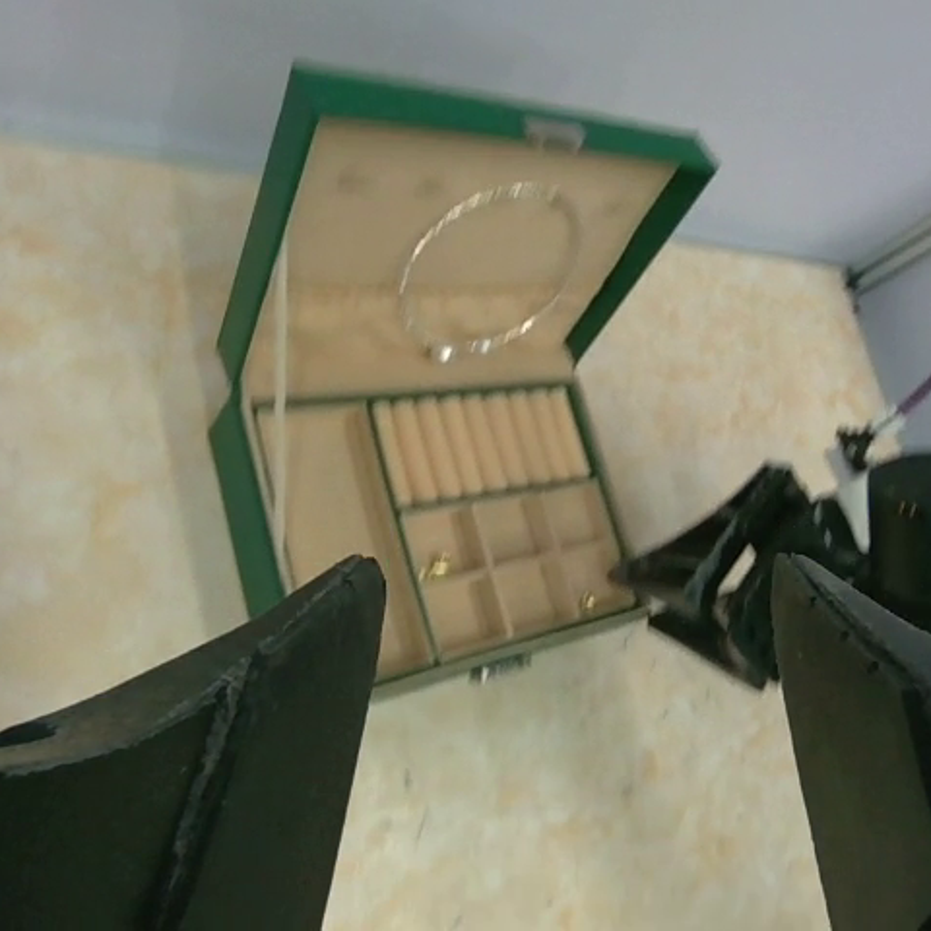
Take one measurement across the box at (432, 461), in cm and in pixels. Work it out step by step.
Real size ~ 29.0 cm
Edge pixels: (394, 691), (492, 100)
Size in pixels = sqrt((492 - 394)**2 + (691 - 100)**2) = 599 px
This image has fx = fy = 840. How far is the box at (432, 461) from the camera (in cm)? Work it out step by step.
Distance = focal length * real size / size in pixels = 840 * 29.0 / 599 = 40.7 cm
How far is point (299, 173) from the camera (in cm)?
34.0
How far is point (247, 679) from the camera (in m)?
0.089
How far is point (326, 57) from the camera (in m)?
0.492
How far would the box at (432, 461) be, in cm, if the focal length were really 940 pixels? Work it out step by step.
Distance = focal length * real size / size in pixels = 940 * 29.0 / 599 = 45.5 cm
